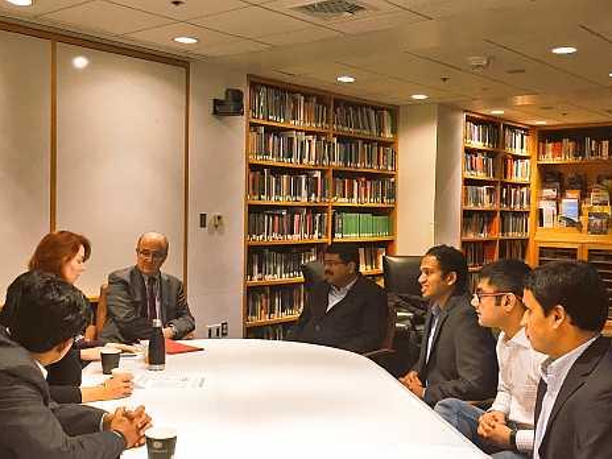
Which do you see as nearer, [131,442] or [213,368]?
[131,442]

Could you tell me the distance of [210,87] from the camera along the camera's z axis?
5.92m

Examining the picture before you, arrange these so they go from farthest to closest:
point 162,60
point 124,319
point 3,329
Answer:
point 162,60, point 124,319, point 3,329

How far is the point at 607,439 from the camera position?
1.83 metres

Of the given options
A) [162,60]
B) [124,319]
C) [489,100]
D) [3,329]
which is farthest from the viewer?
[489,100]

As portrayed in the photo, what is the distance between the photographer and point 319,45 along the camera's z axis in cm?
520

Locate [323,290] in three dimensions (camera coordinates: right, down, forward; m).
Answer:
(0.11, 0.40, 4.79)

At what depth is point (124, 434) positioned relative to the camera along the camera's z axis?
2.01 metres

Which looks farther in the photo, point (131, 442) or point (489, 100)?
point (489, 100)

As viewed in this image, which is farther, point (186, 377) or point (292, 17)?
point (292, 17)

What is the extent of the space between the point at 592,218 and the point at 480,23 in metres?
5.65

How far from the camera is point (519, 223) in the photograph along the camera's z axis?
9.89 meters

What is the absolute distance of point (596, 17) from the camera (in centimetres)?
447

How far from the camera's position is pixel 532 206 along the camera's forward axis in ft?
33.0

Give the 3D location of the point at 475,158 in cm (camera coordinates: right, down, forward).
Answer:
(199, -83, 880)

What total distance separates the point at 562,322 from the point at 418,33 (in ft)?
10.1

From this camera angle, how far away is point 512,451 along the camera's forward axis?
2606 millimetres

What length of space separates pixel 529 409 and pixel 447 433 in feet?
1.96

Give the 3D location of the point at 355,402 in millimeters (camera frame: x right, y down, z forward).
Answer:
(170, 599, 2568)

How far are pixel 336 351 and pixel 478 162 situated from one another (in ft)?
18.9

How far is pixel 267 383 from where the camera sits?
9.20 feet

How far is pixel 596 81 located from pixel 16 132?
15.9 feet

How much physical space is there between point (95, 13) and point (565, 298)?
3.36 metres
